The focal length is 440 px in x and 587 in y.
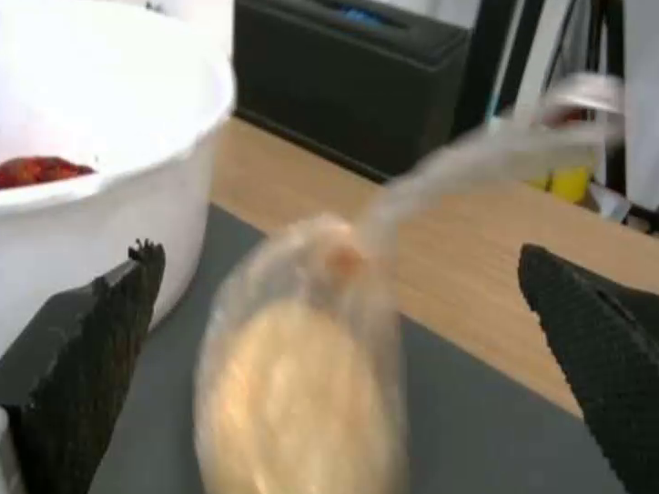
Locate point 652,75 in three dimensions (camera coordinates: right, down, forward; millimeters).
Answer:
(1594, -639, 2247)

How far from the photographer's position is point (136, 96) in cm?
31.2

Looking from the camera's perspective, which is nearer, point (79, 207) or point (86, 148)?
point (79, 207)

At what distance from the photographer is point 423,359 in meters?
0.244

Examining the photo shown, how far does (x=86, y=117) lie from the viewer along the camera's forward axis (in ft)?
1.047

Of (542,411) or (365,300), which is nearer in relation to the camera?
(365,300)

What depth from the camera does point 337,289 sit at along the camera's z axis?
157 millimetres

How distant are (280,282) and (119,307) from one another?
0.231ft

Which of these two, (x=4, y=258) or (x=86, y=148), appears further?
(x=86, y=148)

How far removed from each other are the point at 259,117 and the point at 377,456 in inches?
13.70

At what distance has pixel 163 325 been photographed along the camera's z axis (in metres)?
0.231

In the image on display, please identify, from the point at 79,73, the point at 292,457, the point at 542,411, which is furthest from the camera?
the point at 79,73

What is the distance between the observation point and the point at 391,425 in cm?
15.6

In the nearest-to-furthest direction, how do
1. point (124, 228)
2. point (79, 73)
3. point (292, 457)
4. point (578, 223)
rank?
point (292, 457), point (124, 228), point (79, 73), point (578, 223)

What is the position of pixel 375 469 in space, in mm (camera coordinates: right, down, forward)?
(15, 55, 145)

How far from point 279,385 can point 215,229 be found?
0.559ft

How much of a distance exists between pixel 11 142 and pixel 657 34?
2.701 meters

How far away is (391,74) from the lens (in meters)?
0.372

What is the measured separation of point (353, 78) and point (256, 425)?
29.7cm

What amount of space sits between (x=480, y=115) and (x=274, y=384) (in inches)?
21.48

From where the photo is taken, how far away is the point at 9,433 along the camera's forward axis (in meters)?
0.065

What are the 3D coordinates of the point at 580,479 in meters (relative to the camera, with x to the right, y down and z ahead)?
(0.116, 0.081, 0.206)

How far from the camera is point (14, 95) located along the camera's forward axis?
29.9 cm
